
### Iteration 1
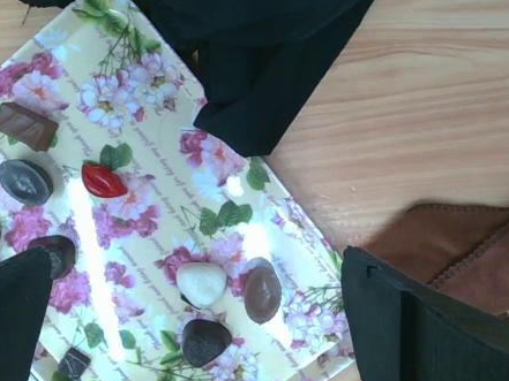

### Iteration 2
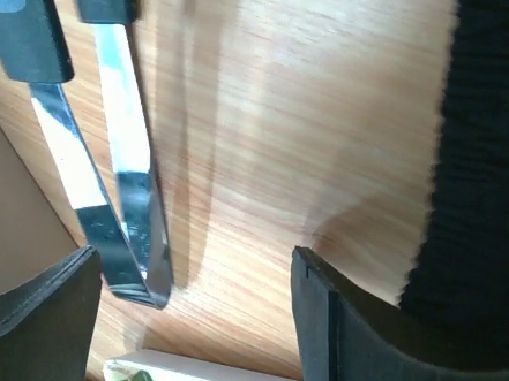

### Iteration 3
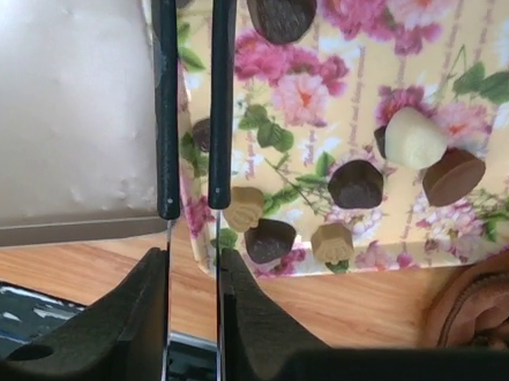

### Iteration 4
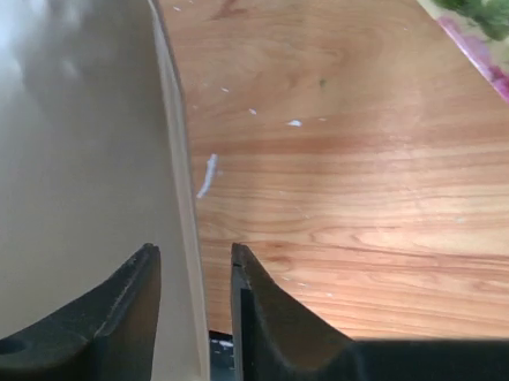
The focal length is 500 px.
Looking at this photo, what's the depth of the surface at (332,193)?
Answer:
About 10.3 inches.
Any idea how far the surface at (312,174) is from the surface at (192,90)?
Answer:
About 3.5 inches.
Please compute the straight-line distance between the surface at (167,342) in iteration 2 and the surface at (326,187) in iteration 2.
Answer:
About 5.0 inches.
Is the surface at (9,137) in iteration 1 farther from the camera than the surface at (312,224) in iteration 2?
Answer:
Yes.
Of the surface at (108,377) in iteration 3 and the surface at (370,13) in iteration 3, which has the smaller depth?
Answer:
The surface at (108,377) in iteration 3.
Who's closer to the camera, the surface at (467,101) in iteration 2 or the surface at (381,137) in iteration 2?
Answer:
The surface at (467,101) in iteration 2.
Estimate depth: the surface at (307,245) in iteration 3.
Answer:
About 13.6 inches.
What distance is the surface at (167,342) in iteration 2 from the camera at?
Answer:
About 8.9 inches.
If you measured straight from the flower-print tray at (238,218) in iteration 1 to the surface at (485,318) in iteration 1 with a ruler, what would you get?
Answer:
About 9.7 inches.
